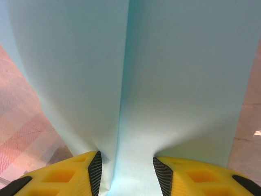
Query: how far is the paper at x=171, y=78 off the gripper centerline, left or right?
Result: 0.011 m right.
